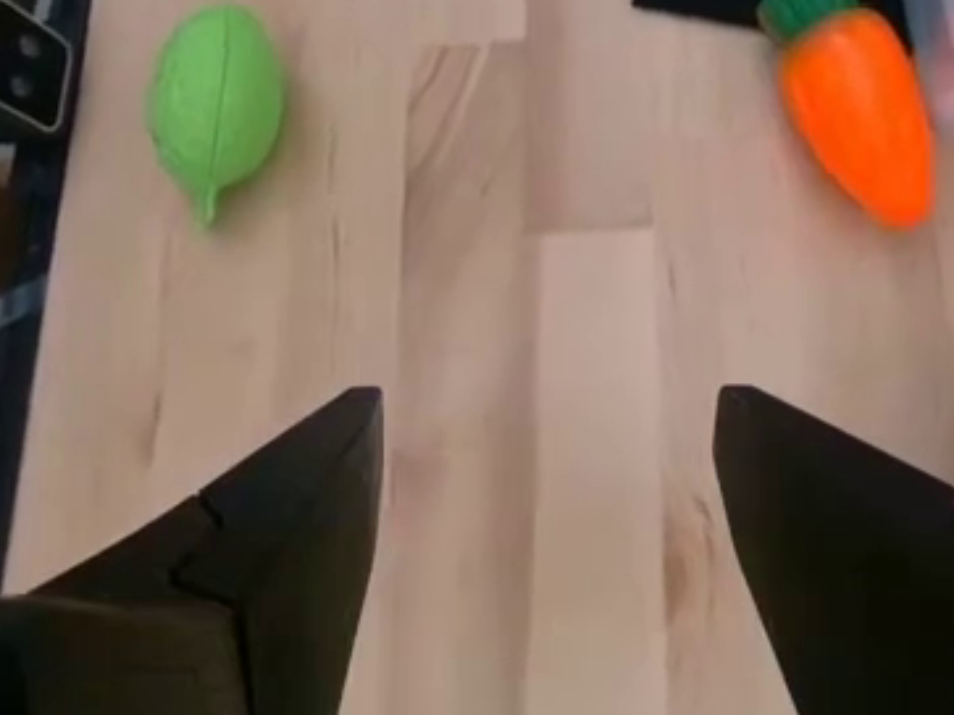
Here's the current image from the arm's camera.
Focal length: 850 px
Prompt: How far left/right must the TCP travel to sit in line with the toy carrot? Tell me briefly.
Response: Probably 0.10 m right.

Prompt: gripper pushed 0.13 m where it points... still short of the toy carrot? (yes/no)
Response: yes

